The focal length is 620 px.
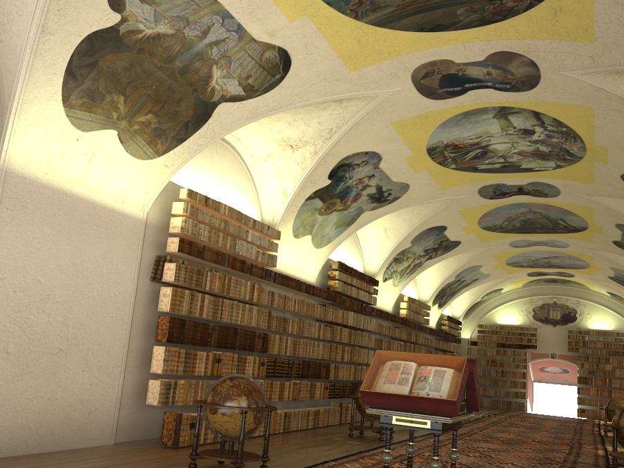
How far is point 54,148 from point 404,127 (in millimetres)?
7876

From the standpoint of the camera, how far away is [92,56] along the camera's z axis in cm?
907

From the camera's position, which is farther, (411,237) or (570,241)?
(570,241)

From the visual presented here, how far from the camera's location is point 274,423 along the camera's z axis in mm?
14056

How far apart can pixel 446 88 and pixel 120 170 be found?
6.64m

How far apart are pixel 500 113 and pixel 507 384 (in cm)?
2566

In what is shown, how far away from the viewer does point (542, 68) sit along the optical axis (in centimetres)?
1142

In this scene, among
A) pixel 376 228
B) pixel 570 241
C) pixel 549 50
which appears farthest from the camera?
pixel 570 241

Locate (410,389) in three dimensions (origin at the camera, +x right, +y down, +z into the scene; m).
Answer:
(1.25, 1.97, 7.76)

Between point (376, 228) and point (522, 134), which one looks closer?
point (522, 134)

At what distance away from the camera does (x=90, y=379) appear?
33.7 feet

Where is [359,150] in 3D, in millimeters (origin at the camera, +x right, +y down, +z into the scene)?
(1155, -2011, 14978)

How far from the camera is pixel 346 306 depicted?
19.4 metres

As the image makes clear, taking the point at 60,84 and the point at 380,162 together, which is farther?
the point at 380,162

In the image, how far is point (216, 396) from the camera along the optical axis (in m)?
9.18

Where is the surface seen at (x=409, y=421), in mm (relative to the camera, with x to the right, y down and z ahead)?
(1247, 2409, 7865)

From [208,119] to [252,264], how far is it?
3870 millimetres

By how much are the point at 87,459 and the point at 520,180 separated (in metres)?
14.0

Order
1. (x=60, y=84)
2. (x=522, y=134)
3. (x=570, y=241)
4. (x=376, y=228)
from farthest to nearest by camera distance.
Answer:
(x=570, y=241) > (x=376, y=228) > (x=522, y=134) > (x=60, y=84)

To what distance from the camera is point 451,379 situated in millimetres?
7764

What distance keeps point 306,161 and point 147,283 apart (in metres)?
4.94

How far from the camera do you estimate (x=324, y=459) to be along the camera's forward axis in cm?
1119

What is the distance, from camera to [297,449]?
12.1m
